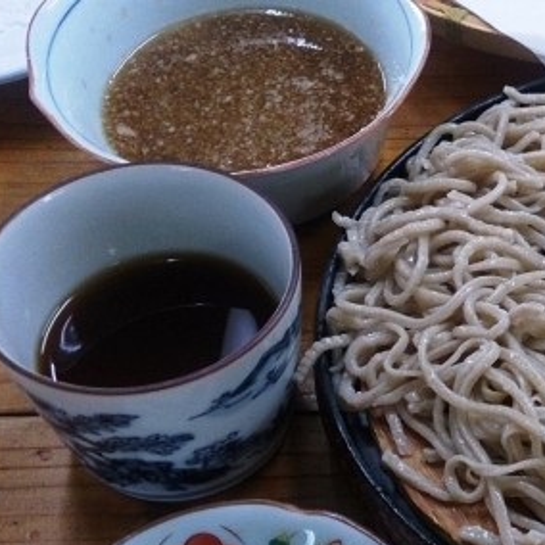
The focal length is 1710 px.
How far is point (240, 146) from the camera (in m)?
0.522
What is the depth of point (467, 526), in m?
0.438
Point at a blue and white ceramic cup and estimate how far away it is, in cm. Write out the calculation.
Location: (162, 413)
Endpoints: (70, 183), (235, 482)
Apparent size = sqrt((235 - 70)^2 + (482 - 183)^2) = 342 px
True size: about 9.0 cm
Distance = focal length * true size / apparent size = 1710 * 9.0 / 342 = 45.0 cm
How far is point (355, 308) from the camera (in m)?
0.472
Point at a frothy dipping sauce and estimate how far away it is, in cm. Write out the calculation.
Location: (242, 91)
Endpoints: (104, 108), (380, 73)
Apparent size = sqrt((380 - 104)^2 + (108 - 73)^2) = 278 px
True size: about 8.8 cm
Distance = focal length * true size / apparent size = 1710 * 8.8 / 278 = 54.1 cm
